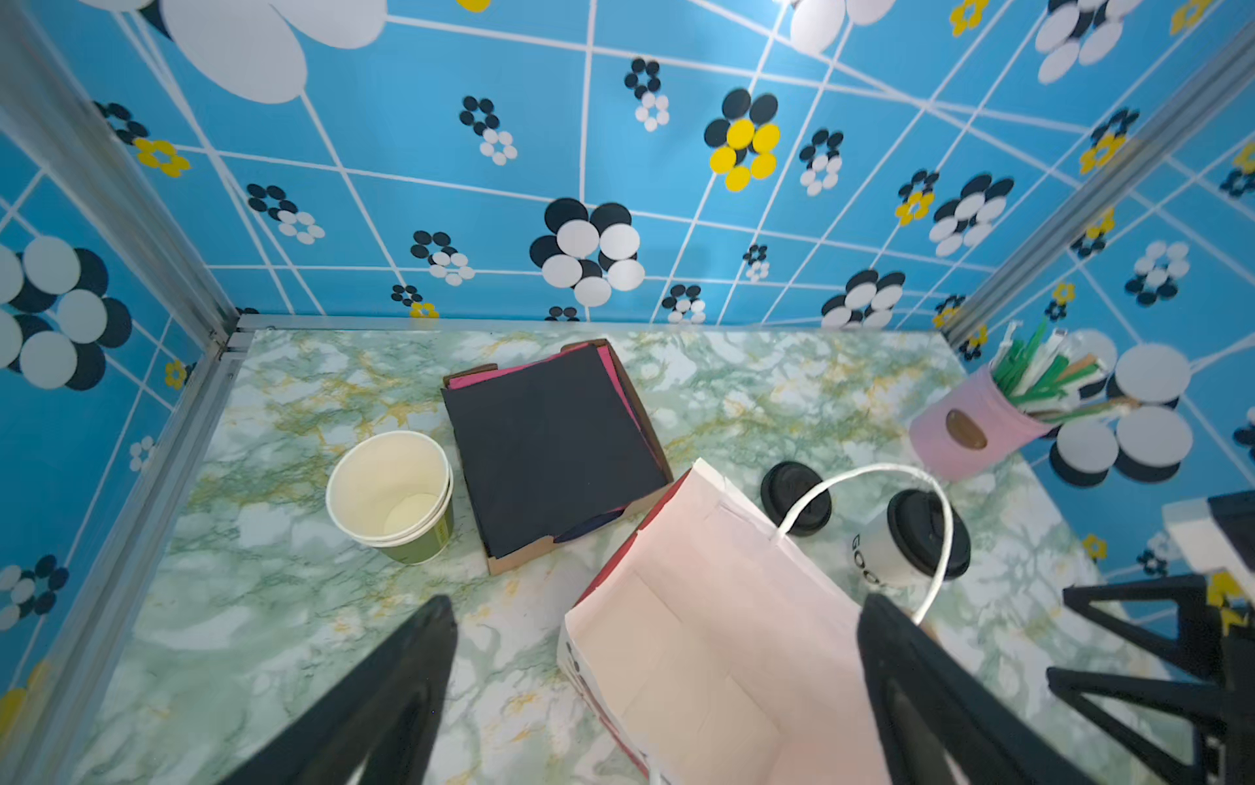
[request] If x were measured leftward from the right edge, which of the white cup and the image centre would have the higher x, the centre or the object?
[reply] the centre
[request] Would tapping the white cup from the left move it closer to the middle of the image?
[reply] no
